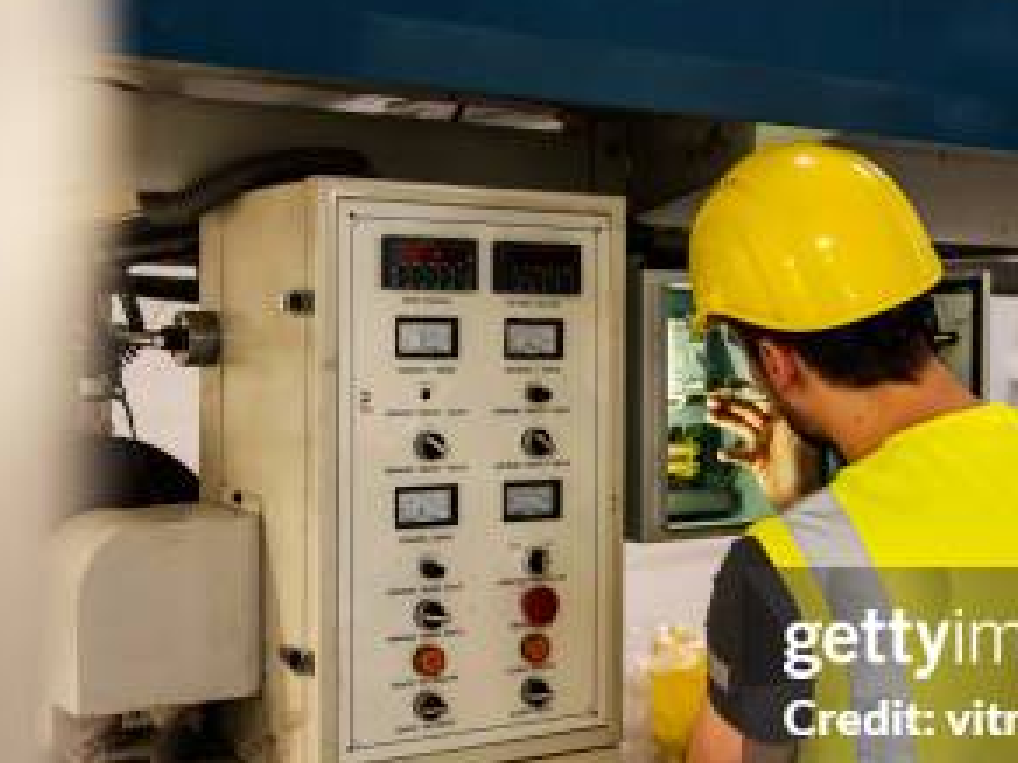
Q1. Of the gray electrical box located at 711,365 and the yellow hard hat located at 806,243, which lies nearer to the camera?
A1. The yellow hard hat

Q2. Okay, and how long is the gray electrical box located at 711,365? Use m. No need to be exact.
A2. 0.5 m

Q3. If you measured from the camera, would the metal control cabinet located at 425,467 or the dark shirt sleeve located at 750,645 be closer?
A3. The dark shirt sleeve

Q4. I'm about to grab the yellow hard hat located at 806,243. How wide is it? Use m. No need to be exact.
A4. 0.2 m

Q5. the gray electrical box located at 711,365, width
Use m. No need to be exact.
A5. 0.4 m

